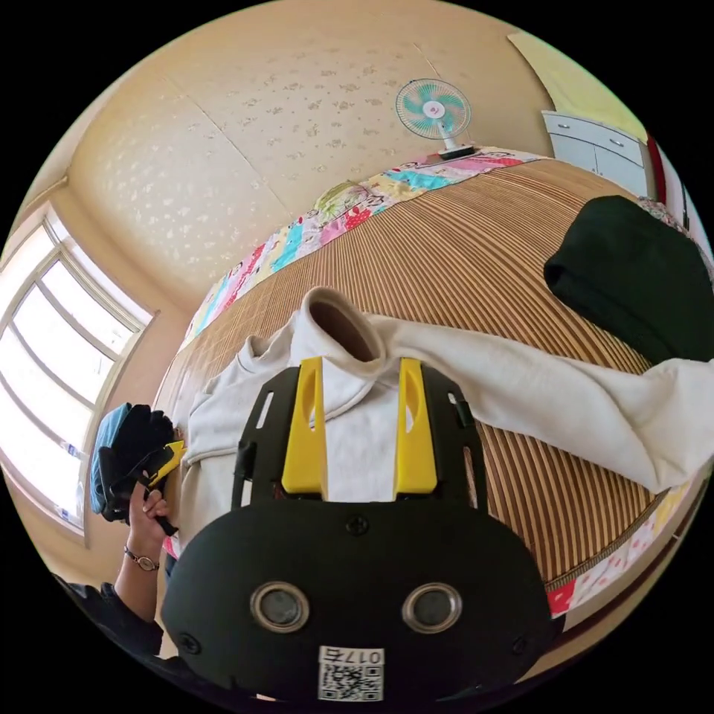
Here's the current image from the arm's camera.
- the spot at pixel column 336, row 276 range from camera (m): 0.460
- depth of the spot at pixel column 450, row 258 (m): 0.315
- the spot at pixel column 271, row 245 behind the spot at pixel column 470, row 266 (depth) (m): 0.832
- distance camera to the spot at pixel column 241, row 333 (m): 0.561
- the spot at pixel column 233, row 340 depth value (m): 0.564
